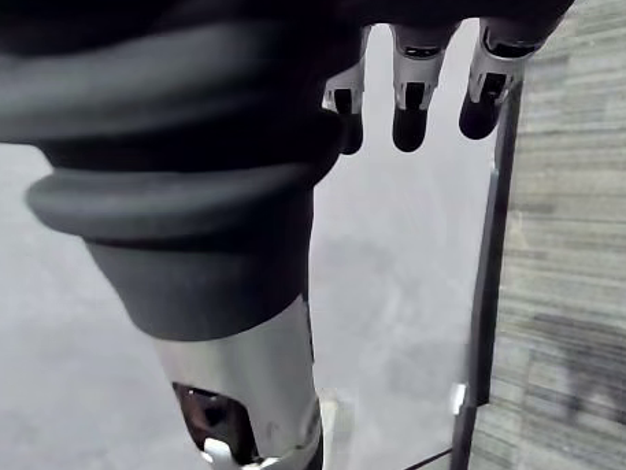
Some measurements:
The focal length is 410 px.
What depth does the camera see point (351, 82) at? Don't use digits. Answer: fourteen centimetres
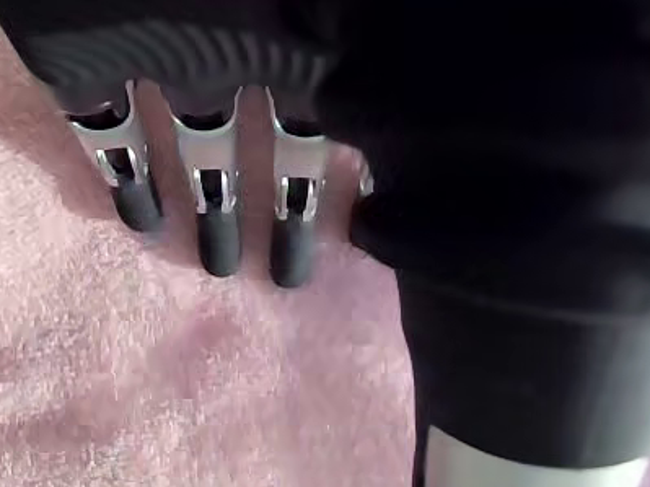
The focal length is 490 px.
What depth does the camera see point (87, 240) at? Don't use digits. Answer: eighteen centimetres
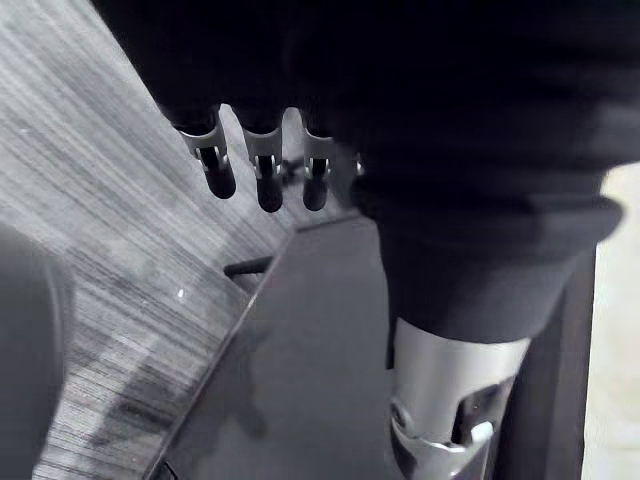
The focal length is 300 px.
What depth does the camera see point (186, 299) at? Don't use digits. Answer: sixty-two centimetres
